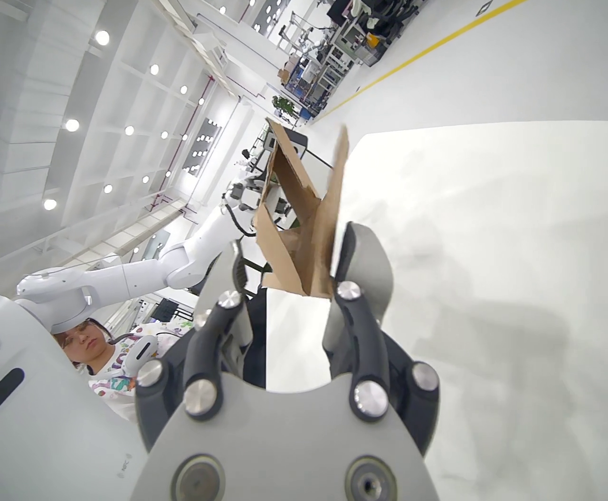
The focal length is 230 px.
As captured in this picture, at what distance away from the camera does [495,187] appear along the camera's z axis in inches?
9.19

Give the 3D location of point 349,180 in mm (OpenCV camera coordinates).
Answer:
(133, -153, 609)

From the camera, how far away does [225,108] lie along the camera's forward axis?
19.336ft

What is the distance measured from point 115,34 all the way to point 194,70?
2.287 m

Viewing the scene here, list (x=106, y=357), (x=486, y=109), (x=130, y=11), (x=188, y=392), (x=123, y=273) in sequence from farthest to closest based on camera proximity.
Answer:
(x=130, y=11)
(x=486, y=109)
(x=106, y=357)
(x=123, y=273)
(x=188, y=392)

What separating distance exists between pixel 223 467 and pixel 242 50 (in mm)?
5485

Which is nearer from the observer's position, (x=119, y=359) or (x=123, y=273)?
(x=123, y=273)

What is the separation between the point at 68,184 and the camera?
3.979 meters

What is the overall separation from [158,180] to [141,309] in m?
3.594

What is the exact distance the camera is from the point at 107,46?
3100 mm

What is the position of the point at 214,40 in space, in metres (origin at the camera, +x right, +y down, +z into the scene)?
(-1.497, -3.483, 3.822)

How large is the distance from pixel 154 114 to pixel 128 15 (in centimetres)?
211.6

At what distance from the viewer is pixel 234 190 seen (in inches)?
13.40

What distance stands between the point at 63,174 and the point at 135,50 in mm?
2562

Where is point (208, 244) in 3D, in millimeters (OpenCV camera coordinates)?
(-204, 14, 507)

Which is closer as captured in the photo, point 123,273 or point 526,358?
point 526,358

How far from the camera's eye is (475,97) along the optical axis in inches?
47.06

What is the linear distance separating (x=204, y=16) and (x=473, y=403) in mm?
5805

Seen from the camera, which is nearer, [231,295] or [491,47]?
[231,295]

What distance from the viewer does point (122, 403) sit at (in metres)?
0.687

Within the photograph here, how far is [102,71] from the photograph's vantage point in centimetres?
331.0

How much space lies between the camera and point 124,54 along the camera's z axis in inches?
135.50

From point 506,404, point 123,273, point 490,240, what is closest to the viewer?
point 506,404
